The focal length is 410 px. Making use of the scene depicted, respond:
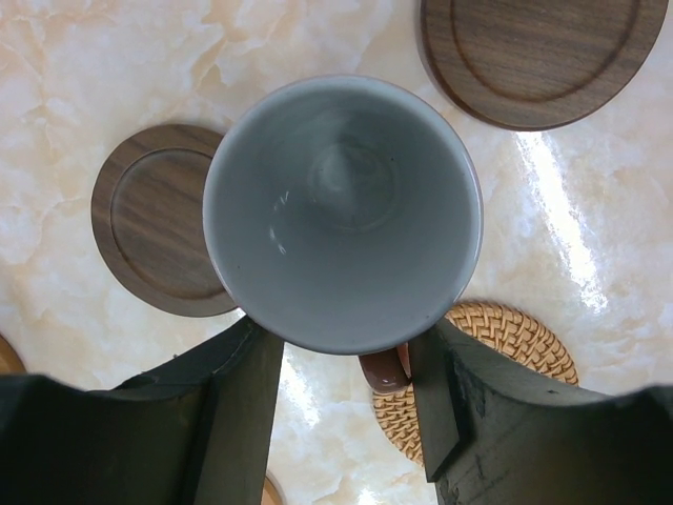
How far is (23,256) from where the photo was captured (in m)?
0.20

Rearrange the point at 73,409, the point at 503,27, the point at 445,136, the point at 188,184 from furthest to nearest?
1. the point at 188,184
2. the point at 503,27
3. the point at 445,136
4. the point at 73,409

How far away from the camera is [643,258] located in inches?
7.18

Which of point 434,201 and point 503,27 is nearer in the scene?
point 434,201

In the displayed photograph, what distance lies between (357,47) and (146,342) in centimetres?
17.5

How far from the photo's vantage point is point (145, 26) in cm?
17.1

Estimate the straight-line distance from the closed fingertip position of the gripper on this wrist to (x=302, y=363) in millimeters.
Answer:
73

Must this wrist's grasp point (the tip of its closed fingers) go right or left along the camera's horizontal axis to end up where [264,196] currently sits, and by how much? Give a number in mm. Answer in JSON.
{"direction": "left", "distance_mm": 23}

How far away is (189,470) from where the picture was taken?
0.218 ft

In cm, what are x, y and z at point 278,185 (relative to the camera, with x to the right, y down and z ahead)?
(-1.9, -2.0, 12.4)

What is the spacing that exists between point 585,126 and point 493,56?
49mm

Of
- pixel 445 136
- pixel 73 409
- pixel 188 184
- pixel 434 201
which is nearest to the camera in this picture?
pixel 73 409

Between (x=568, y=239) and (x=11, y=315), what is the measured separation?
0.918 feet

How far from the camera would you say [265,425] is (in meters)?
0.11

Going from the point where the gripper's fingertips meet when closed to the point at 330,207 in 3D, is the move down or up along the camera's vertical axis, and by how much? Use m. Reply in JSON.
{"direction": "up", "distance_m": 0.036}

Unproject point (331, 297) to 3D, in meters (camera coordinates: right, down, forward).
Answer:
(-0.003, 0.012, 0.116)

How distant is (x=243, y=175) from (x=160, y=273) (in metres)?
0.12

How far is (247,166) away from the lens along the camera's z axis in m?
0.10

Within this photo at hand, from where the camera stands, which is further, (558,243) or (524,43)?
(558,243)

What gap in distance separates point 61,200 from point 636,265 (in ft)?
0.88

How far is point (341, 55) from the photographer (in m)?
0.17

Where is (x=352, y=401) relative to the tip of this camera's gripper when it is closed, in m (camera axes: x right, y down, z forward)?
(0.005, 0.058, 0.064)

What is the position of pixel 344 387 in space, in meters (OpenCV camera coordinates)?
(0.001, 0.069, 0.211)

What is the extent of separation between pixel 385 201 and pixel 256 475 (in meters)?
0.10

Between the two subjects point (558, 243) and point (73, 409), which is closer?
point (73, 409)

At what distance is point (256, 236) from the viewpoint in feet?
0.37

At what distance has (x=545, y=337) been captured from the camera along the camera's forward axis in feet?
0.62
